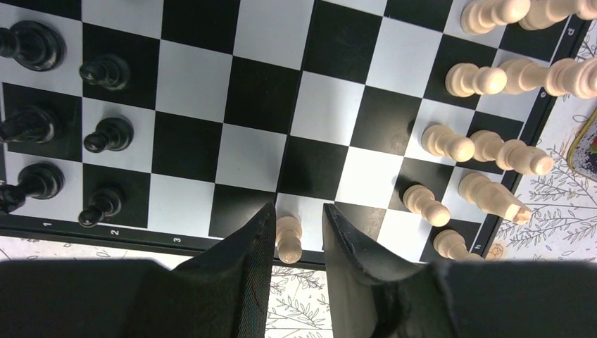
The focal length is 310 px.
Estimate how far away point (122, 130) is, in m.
0.138
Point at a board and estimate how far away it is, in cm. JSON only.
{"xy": [284, 96], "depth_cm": 14.7}
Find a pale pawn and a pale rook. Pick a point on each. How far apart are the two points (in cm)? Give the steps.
Pale pawn: at (500, 15), depth: about 12.5 cm
Pale rook: at (481, 191), depth: about 15.8 cm
Difference across the image: about 7.6 cm
Depth difference = 15.8 - 12.5 = 3.3 cm
Straight-line distance = sqrt(difference across the image^2 + depth difference^2) = sqrt(7.6^2 + 3.3^2) = 8.3 cm
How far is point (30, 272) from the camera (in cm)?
3.3
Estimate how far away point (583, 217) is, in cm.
21.5
